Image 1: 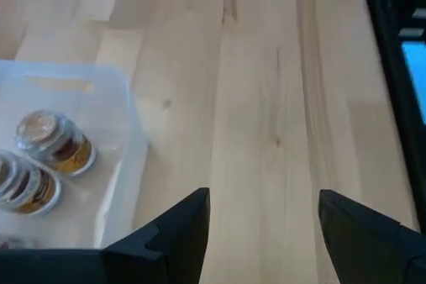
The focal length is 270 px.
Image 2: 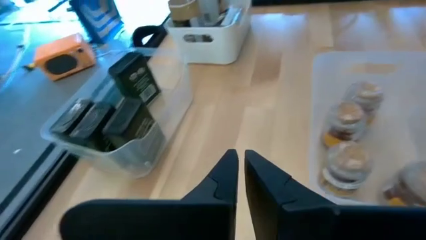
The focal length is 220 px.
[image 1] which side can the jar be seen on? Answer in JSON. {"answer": "left"}
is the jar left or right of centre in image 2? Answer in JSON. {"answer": "right"}
